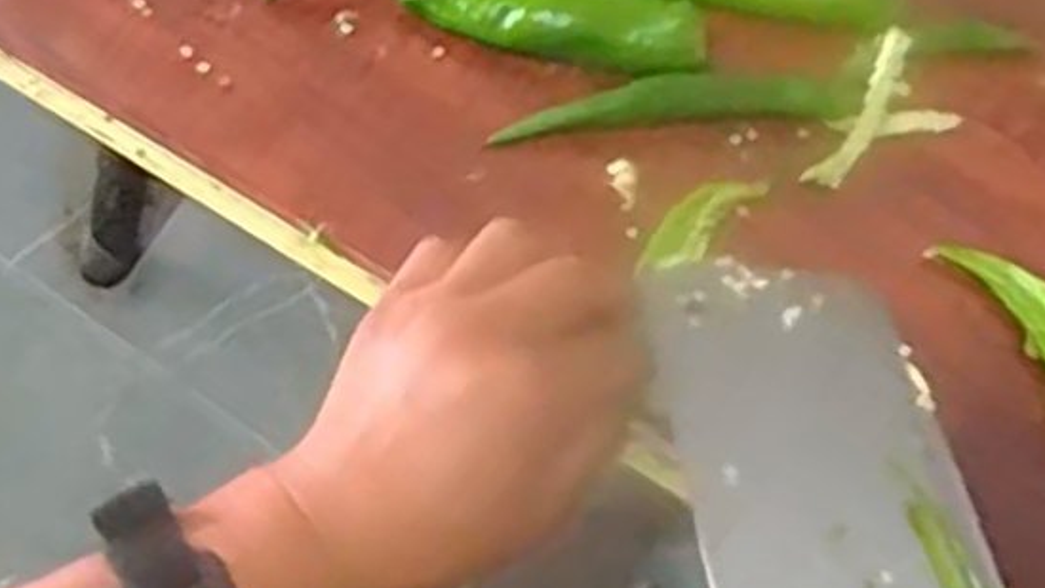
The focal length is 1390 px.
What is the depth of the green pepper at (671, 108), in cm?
50.2
